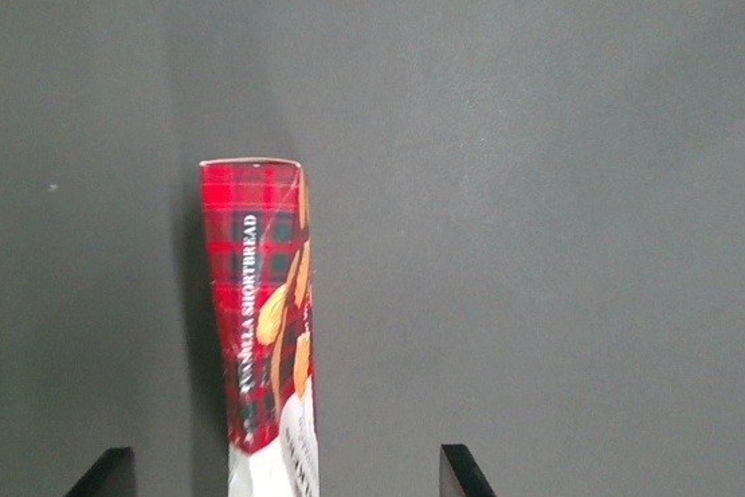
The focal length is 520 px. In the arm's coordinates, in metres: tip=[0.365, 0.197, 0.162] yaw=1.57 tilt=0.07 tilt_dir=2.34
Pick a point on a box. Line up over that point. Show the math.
Box: pixel (271, 384)
Going straight down, the gripper lands at: (286, 358)
Error right in the image ≈ -0.006 m
Error up in the image ≈ -0.003 m
Image right, in the arm's axes = (cos(yaw), sin(yaw)) = (cos(1.57), sin(1.57)) = (0.001, 1.000)
Image up, in the arm's axes = (-sin(yaw), cos(yaw)) = (-1.000, 0.001)
Move = error right * image right + error up * image up = -0.006 * (0.001, 1.000) + (-0.003) * (-1.000, 0.001) = (0.003, -0.006) m
New position = tip + move = (0.365, 0.197) + (0.003, -0.006) = (0.368, 0.191) m
Length of the move = sqrt(0.003^2 + (-0.006)^2) = 0.007 m
Lined up already (within 0.02 m)? 0.007 < 0.02, so yes
